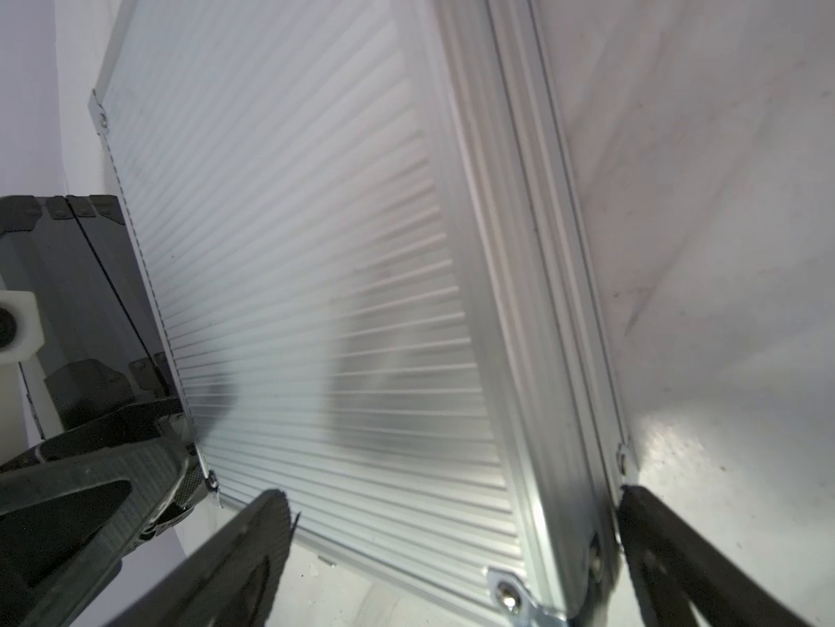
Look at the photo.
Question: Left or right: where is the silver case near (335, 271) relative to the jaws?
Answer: left

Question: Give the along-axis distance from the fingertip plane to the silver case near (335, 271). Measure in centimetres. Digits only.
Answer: 3.2

